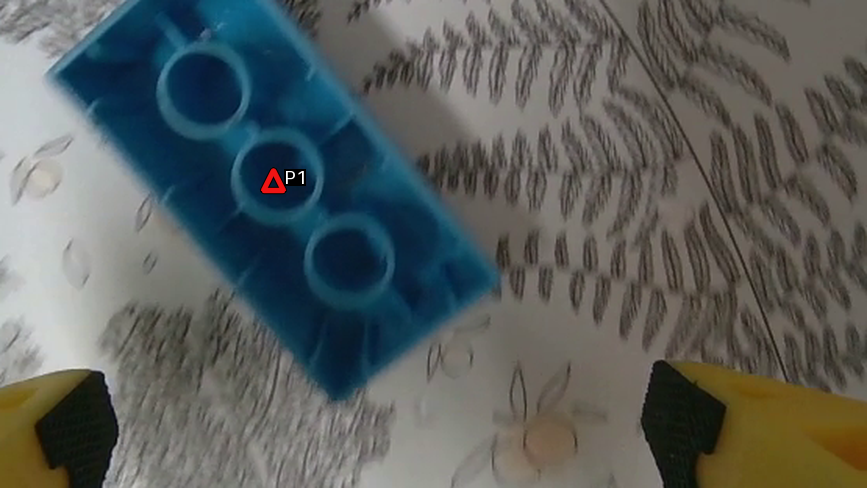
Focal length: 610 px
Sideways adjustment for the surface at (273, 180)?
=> The left/right displacement of the surface at (273, 180) relative to the tool tip is 1.6 centimeters to the left.
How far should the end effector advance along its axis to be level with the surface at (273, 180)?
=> Looking down the gripper's axis, the fingertips are behind the surface at (273, 180) by 1.2 centimeters.
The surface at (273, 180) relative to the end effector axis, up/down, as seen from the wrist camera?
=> In the gripper frame, the vertical correction needed to align with the surface at (273, 180) is 3.1 centimeters up.
